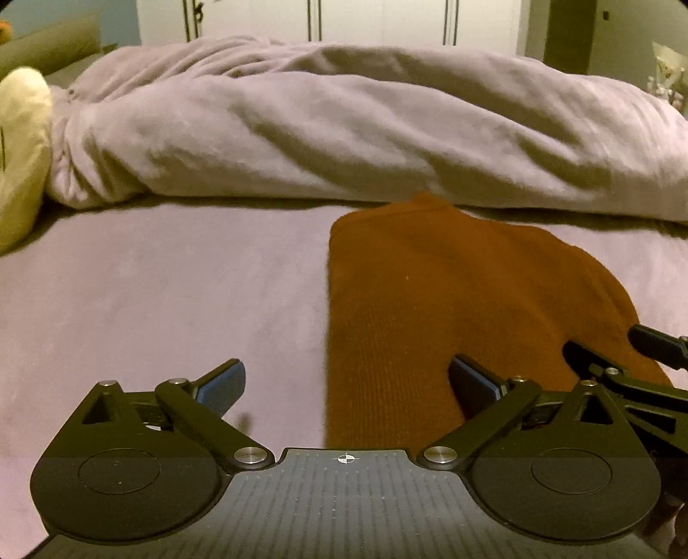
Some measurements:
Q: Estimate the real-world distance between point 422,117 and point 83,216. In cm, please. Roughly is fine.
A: Approx. 43 cm.
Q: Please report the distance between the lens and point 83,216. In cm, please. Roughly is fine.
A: Approx. 32 cm.
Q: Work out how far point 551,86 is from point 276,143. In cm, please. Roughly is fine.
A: Approx. 29 cm.
